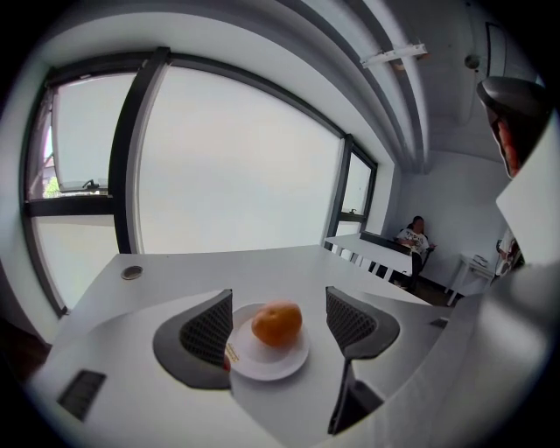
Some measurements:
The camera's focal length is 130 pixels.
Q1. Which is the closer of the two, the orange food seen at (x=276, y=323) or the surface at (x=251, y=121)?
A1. It looks like the orange food seen at (x=276, y=323) is nearer.

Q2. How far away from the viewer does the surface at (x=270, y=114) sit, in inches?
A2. Approximately 29.0 in.

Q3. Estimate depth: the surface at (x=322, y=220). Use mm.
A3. 1338 mm.

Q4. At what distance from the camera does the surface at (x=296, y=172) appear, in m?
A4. Somewhere near 0.985 m.

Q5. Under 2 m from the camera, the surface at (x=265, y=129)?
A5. yes

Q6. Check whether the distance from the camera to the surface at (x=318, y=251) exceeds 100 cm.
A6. no

